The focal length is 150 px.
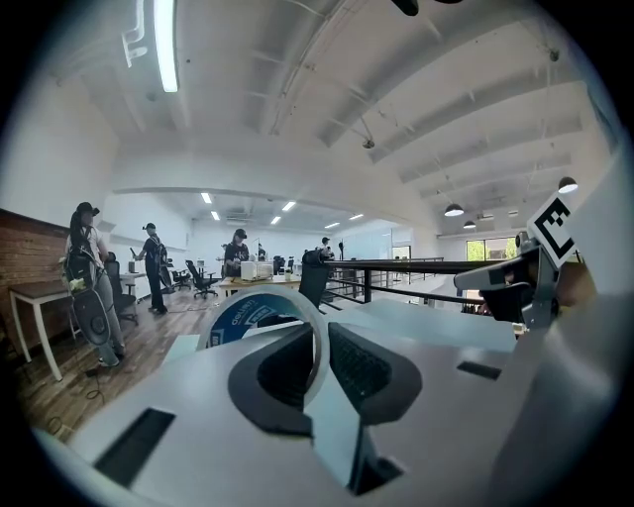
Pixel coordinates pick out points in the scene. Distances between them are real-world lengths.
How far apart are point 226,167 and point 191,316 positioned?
261.8 centimetres

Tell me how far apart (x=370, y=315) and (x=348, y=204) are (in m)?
2.81

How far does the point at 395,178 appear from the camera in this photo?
418.8 centimetres

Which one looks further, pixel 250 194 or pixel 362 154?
pixel 362 154

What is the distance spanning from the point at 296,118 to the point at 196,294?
4.79 metres

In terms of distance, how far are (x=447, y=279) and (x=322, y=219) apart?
638.8 cm

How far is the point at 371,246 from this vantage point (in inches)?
200.66

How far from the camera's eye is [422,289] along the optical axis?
14.842ft

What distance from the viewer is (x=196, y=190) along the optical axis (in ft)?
5.94

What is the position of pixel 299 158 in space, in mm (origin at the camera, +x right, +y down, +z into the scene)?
(-347, -1814, 2606)

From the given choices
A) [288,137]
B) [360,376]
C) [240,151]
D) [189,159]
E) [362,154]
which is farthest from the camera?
[362,154]

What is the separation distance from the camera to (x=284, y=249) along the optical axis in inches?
219.91

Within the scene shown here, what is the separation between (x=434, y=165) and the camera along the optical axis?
3.19m

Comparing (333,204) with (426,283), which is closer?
(333,204)

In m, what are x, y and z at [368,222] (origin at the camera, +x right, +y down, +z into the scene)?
(1.853, -1.104, 5.267)

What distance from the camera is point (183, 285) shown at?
3925 millimetres

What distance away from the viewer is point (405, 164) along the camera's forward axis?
354.9 cm
